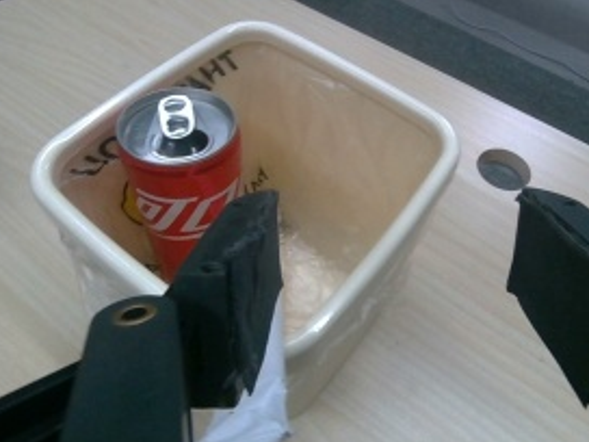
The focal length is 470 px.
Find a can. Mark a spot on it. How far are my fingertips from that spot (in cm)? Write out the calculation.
Where the fingertips would meet: pixel (391, 224), depth ≈ 11.2 cm
Can: pixel (180, 174), depth ≈ 20.7 cm
Ahead = object depth − fingertip depth = 20.7 − 11.2 = 9.5 cm
Right of the fingertips ≈ -8.5 cm
Down from the fingertips ≈ -1.5 cm
Straight-line distance = √(ahead² + right² + down²) = √(9.5² + (-8.5)² + (-1.5)²) = 12.8 cm
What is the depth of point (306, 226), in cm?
36.3
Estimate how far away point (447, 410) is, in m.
0.300
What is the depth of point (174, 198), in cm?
21.6
